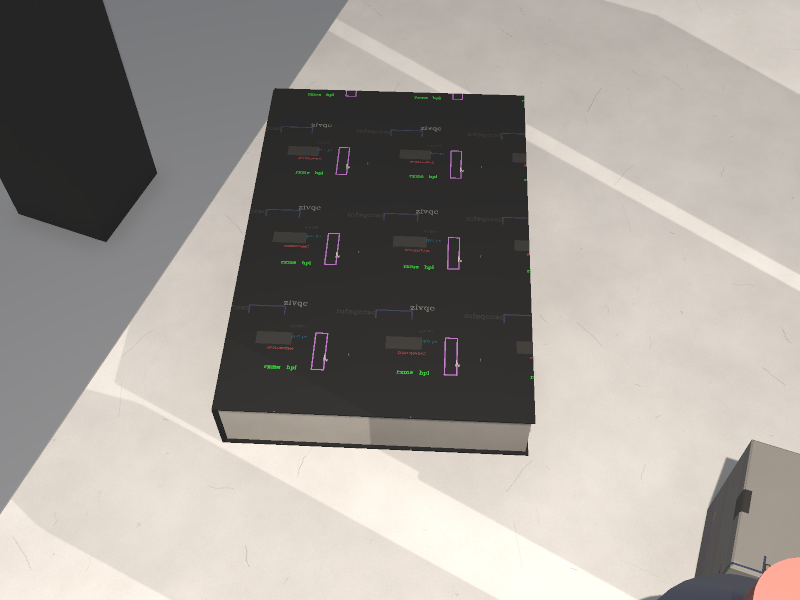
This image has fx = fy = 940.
Ranking pixel 470,21 and the book @ 384,277 by depth, the farther comes out as pixel 470,21.
Measured point to point, the book @ 384,277 and pixel 309,214 are 6.3 cm apart.
In camera coordinates, pixel 487,222 has a depth of 53.7 cm.
The direct distance between pixel 303,269 and pixel 470,21 works out to 28.1 cm.
Measured from the camera, pixel 502,105 is 59.3 cm away.
From where the picture was taken, pixel 499,226 is about 53.5 cm away.
Pixel 219,282 is at a depth of 55.8 cm.
